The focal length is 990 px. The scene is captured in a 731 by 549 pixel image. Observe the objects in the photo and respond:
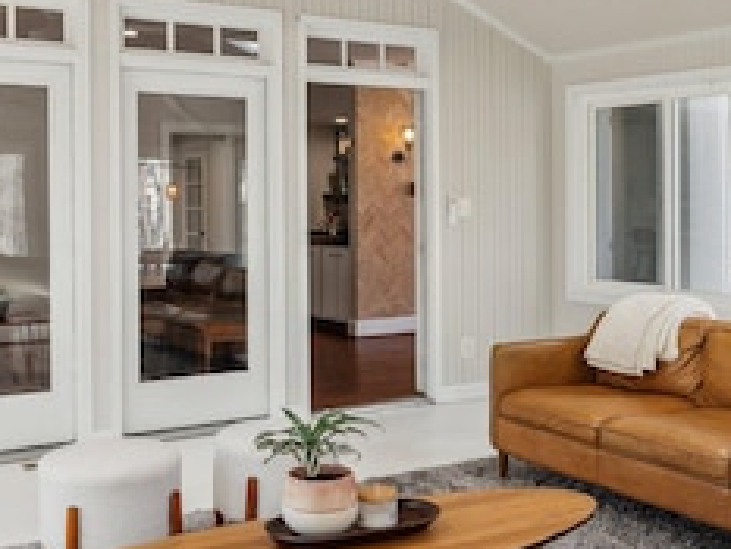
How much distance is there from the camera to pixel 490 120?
6847 millimetres

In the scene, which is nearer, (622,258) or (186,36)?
(186,36)

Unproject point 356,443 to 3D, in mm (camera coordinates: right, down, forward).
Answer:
(-48, 939, 5621)

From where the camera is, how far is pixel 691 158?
6.23 meters

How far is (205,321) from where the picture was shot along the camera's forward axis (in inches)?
234

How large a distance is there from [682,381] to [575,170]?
8.96ft

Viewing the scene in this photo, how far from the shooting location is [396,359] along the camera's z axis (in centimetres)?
851

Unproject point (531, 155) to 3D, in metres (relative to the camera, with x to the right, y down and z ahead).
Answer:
(1.19, -0.86, 7.05)

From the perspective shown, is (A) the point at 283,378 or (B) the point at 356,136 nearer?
(A) the point at 283,378

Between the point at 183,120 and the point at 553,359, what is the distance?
2523 millimetres

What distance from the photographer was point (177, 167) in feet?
18.9

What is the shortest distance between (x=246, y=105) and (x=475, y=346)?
90.5 inches

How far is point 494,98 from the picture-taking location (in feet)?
22.5

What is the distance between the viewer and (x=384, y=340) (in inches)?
383

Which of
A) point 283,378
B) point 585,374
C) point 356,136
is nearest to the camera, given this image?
point 585,374

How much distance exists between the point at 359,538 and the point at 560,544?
1.35 metres

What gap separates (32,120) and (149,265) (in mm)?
1015

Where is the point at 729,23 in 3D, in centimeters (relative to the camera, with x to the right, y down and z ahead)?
(215, -149, 576)

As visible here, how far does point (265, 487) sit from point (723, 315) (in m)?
3.74

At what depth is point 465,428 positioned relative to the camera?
5950mm

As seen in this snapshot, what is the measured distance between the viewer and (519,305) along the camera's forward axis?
710 cm

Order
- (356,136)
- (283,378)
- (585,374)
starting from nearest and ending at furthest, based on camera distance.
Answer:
(585,374), (283,378), (356,136)

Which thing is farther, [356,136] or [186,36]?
[356,136]
